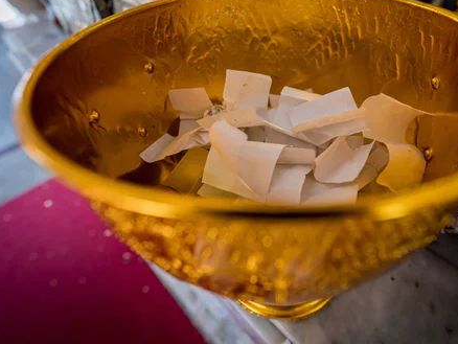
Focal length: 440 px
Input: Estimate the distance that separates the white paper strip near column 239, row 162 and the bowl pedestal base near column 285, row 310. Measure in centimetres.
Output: Taking depth into account, the white paper strip near column 239, row 162 and the bowl pedestal base near column 285, row 310 are 14.8 centimetres apart.
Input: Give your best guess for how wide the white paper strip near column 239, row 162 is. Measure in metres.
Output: The real-world width of the white paper strip near column 239, row 162 is close to 0.042 metres.
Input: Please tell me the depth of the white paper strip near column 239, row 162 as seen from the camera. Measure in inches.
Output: The white paper strip near column 239, row 162 has a depth from the camera of 12.1 inches.
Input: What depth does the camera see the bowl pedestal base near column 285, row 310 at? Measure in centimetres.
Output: The distance from the camera to the bowl pedestal base near column 285, row 310 is 37.1 centimetres.
